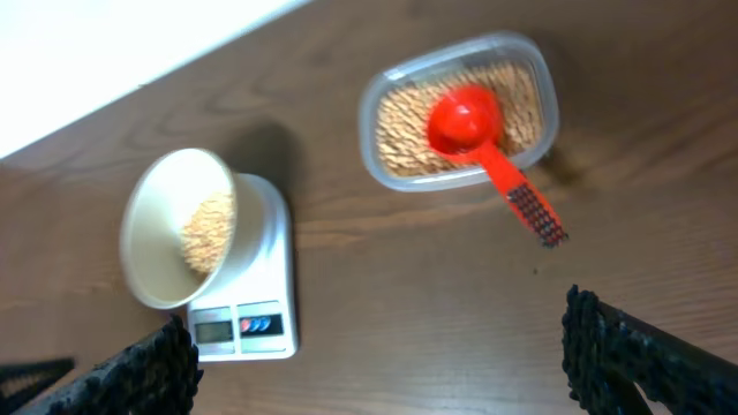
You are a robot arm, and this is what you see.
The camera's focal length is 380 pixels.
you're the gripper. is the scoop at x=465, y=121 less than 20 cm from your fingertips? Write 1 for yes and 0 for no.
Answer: 0
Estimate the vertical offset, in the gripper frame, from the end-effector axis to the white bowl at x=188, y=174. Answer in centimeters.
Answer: down 7.7 cm
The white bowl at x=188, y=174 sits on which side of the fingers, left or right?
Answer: left
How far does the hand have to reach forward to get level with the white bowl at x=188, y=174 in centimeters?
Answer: about 33.9 cm
